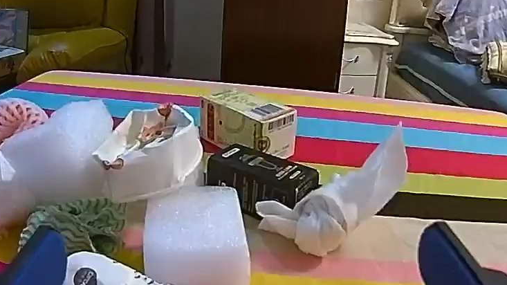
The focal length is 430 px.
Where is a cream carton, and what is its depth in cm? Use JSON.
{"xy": [248, 125], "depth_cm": 41.5}
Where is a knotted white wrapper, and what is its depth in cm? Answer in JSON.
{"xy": [328, 215], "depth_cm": 27.9}
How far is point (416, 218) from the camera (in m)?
0.339
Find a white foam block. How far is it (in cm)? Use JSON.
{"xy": [196, 243], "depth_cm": 23.2}
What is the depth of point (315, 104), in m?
0.606
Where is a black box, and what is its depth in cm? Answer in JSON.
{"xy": [262, 177], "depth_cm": 32.4}
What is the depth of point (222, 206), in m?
0.264
